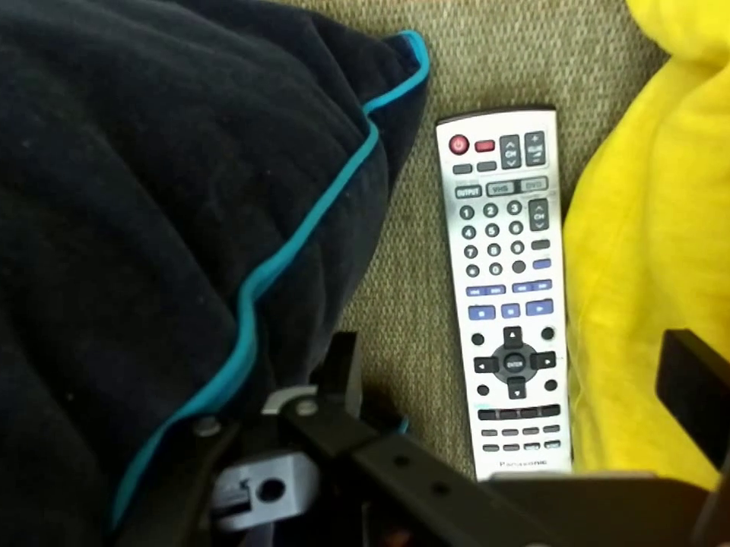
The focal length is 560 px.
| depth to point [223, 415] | 11.6 centimeters |
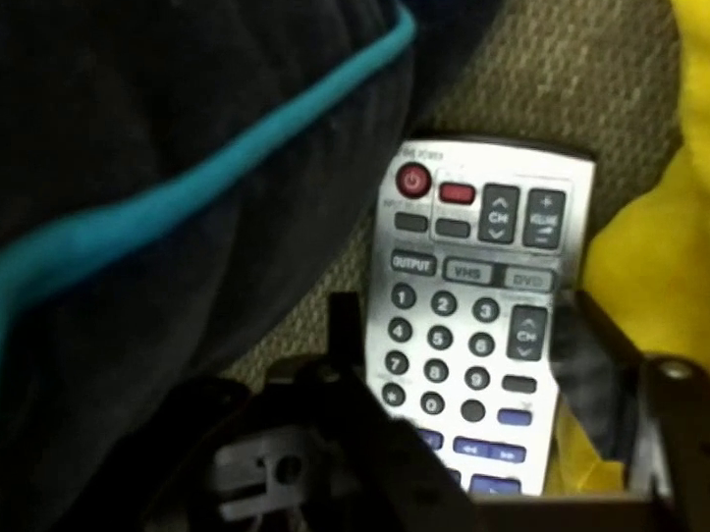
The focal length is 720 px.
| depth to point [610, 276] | 17.2 centimeters |
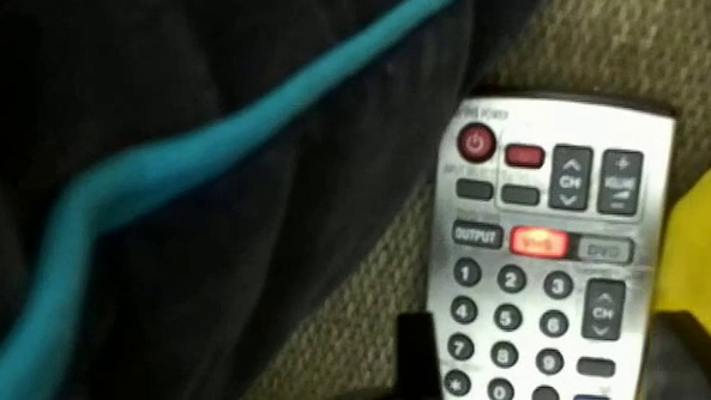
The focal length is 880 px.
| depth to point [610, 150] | 19.0 centimeters |
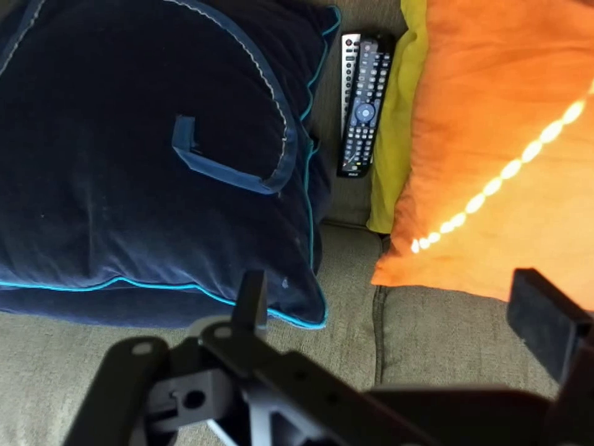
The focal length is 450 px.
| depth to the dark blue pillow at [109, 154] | 39.3 centimeters |
